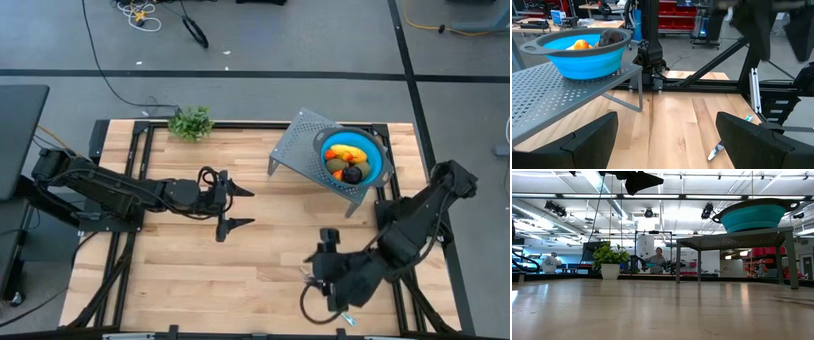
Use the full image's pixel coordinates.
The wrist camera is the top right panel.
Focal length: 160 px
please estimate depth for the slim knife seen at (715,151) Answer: 38.5 cm.
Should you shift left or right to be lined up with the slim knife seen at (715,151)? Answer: Right.
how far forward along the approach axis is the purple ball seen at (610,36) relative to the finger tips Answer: 26.5 cm.
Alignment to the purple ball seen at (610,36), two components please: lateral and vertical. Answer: 10.2 cm left / 4.9 cm up.
